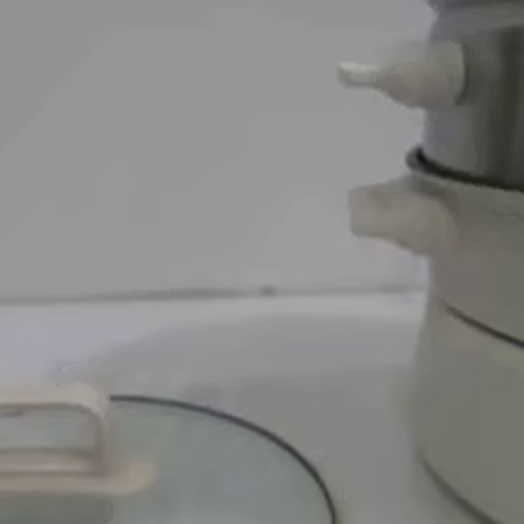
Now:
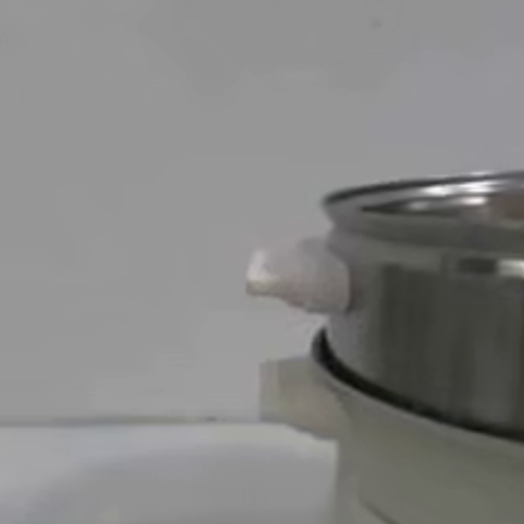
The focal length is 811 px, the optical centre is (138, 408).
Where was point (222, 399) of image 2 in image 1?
[281, 268]
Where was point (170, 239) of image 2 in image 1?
[228, 93]
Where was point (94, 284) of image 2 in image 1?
[146, 144]
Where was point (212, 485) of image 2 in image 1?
[276, 347]
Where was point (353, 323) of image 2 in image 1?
[464, 113]
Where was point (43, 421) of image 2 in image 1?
[93, 295]
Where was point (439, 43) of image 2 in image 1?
out of view
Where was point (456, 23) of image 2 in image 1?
out of view
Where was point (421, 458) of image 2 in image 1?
out of view
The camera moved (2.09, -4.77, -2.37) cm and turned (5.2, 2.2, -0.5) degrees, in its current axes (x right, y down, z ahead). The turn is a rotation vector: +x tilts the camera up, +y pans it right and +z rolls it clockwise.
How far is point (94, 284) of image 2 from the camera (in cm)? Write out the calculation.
Match in image 1: (146, 144)
Lens distortion: small
With the camera's turn undone = (146, 144) rotated by (-5.2, -2.2, 0.5) degrees = (117, 223)
Parallax in y = 223 - 284 = -61 px
Pixels from centre = 223 - 408 = -185 px
Depth = (focal length * move down - pixels from centre * move ahead) / parallax = (811 * (-4.77) - (-185) * (-2.37)) / (-61) = (-3868.47 - 438.45) / (-61) = -4306.92 / (-61) = 70.6 cm
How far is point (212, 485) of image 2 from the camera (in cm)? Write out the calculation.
Match in image 1: (276, 347)
Lens distortion: small
With the camera's turn undone = (276, 347) rotated by (-5.2, -2.2, 0.5) degrees = (244, 422)
Parallax in y = 422 - 485 = -63 px
Pixels from centre = 422 - 408 = 14 px
Depth = (focal length * move down - pixels from centre * move ahead) / parallax = (811 * (-4.77) - 14 * (-2.37)) / (-63) = (-3868.47 - (-33.18)) / (-63) = -3835.29 / (-63) = 60.9 cm
